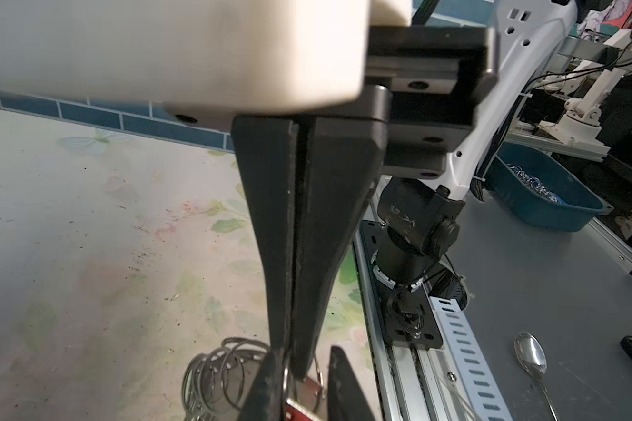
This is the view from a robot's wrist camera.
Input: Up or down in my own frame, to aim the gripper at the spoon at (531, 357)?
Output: Shift down.
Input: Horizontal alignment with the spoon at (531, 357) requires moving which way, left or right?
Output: For the spoon at (531, 357), it's right.
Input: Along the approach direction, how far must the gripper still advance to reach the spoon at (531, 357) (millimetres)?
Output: Close to 177 millimetres.
